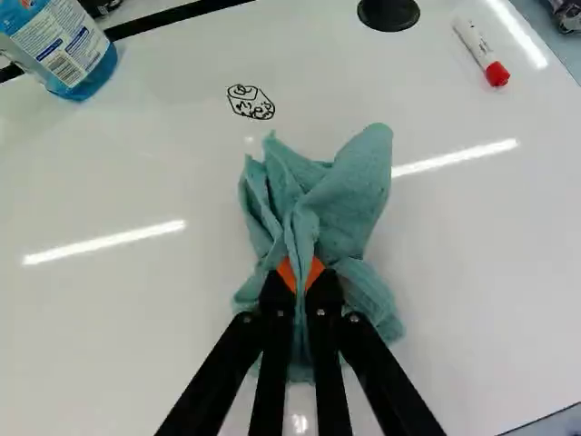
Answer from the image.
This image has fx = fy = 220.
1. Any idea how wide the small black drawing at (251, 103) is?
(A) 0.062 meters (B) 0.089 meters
A
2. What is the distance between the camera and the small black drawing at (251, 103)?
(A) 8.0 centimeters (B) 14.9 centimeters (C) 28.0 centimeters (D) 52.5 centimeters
C
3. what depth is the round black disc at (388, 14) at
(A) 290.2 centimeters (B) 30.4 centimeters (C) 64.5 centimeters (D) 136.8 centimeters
B
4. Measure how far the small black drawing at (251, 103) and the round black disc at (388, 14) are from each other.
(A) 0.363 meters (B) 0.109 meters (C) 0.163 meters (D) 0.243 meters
D
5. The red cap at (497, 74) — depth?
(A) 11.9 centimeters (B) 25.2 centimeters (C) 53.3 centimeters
B
